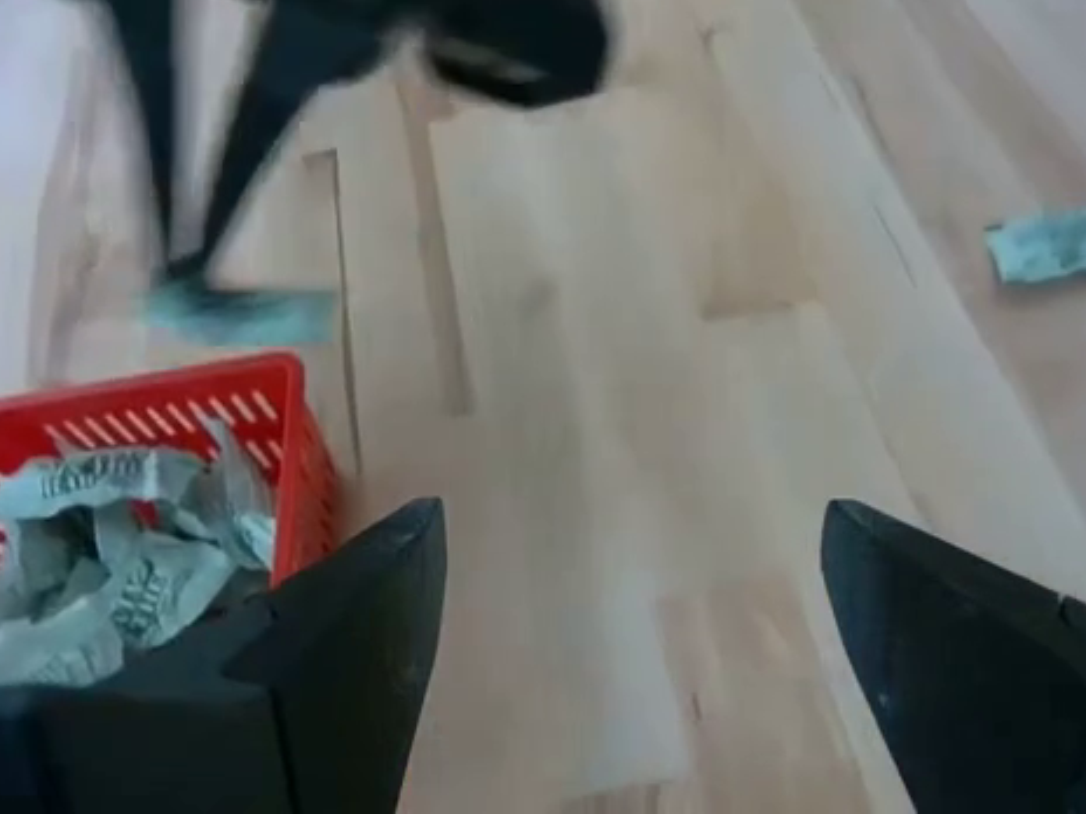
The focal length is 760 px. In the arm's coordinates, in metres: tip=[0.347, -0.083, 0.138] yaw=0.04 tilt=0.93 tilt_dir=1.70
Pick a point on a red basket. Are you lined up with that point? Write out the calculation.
Red basket: at (148, 408)
Going straight down, the gripper lands at: (661, 709)
Offset right in the image ≈ -0.153 m
Offset up in the image ≈ 0.082 m
Image right, in the arm's axes = (cos(yaw), sin(yaw)) = (cos(0.04), sin(0.04)) = (0.999, 0.040)
Image up, in the arm's axes = (-sin(yaw), cos(yaw)) = (-0.040, 0.999)
Move = offset right * image right + offset up * image up = -0.153 * (0.999, 0.040) + 0.082 * (-0.040, 0.999) = (-0.156, 0.076) m
Target = tip + move = (0.347, -0.083) + (-0.156, 0.076) = (0.191, -0.007) m
Length of the move = sqrt((-0.156)^2 + 0.076^2) = 0.174 m
Lined up (within 0.02 m)? 0.174 >= 0.02, so no
